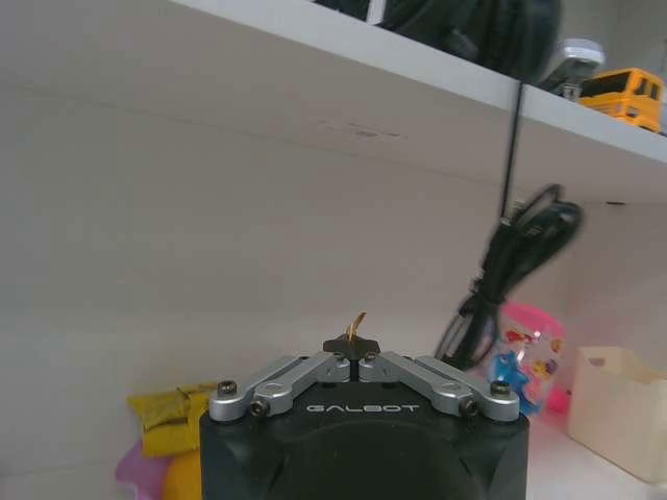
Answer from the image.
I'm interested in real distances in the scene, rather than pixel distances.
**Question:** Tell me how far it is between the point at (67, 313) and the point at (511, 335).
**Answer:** Just about 0.530 meters.

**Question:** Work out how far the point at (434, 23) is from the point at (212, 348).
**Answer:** Best guess: 0.371 meters.

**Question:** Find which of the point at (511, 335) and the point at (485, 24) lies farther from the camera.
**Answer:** Farther: the point at (511, 335)

